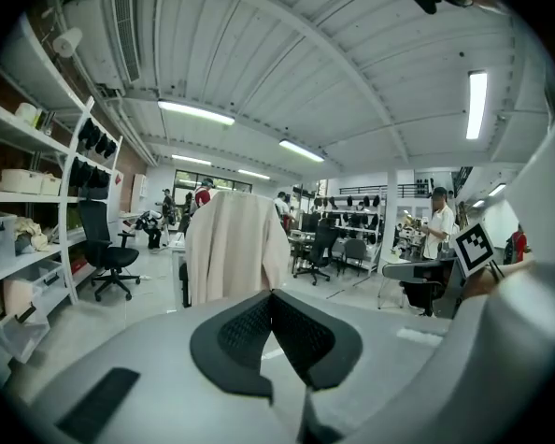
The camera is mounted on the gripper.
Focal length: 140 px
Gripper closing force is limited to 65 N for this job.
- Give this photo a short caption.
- Busy workshop seen past a gripper
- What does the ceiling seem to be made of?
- It seems to be made of corrugated metal sheets.
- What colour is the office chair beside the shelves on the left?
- The chair is black.
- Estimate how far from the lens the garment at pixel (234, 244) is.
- 1.9 ft.
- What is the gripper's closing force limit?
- 65 N
